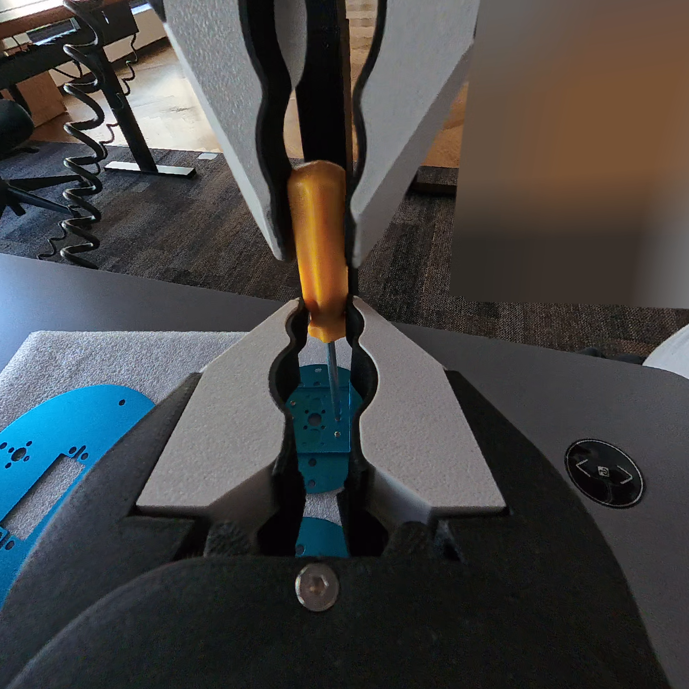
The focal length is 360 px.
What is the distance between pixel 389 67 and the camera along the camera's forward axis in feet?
0.245

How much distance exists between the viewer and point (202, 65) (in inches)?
3.16

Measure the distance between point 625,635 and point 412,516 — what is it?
31mm

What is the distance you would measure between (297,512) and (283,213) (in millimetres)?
145

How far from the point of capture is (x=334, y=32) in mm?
450

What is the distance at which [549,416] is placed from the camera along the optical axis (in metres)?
0.213

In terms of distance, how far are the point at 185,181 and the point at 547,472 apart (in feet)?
7.207

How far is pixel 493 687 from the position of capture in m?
0.043

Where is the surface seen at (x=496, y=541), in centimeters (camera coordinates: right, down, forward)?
(2.4, 3.2, 6.1)

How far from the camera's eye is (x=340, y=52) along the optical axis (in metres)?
0.468

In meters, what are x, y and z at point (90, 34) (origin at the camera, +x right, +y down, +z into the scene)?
(-0.912, -1.111, 1.224)

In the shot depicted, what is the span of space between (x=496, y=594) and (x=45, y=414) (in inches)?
10.81

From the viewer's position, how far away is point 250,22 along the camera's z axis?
0.075 meters

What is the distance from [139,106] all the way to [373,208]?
3.500 meters

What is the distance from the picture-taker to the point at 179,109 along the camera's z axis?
2550mm

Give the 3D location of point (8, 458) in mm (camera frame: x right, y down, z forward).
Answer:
(-199, 67, 207)

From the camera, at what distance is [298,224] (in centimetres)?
10.6

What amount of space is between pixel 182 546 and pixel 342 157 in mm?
608
